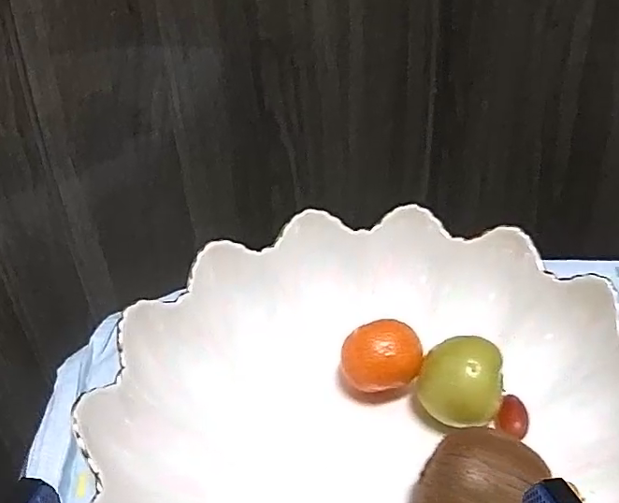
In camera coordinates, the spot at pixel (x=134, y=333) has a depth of 27.1 cm.
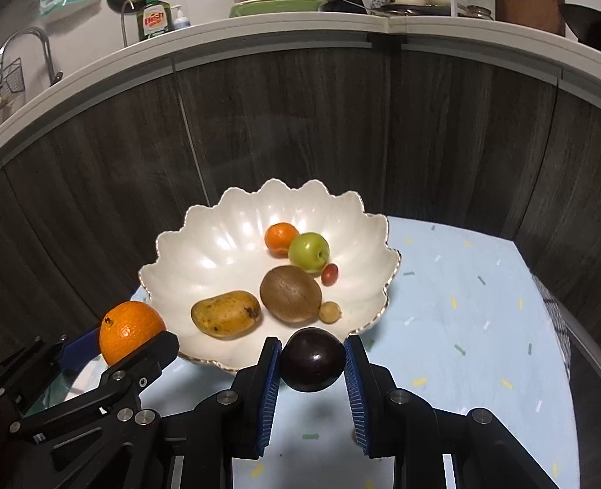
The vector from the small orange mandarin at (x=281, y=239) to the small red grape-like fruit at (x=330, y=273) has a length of 7.4 cm.
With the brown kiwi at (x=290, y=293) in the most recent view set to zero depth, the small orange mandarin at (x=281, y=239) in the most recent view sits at 7.9 cm.
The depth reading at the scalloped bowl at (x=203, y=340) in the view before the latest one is 30.0 cm.
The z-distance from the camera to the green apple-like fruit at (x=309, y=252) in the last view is 31.3 cm.
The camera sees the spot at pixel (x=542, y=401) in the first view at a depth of 29.6 cm.
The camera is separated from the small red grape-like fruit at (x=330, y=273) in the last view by 31.9 cm.
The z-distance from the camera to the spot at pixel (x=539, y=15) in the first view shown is 50.2 cm.
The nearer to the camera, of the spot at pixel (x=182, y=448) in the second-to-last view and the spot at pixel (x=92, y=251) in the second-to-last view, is the spot at pixel (x=182, y=448) in the second-to-last view.
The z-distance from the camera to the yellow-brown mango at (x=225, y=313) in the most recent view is 26.0 cm.
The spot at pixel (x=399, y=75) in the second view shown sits 50.0 cm from the camera.
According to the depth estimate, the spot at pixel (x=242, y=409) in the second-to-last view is 29.8 cm from the camera.
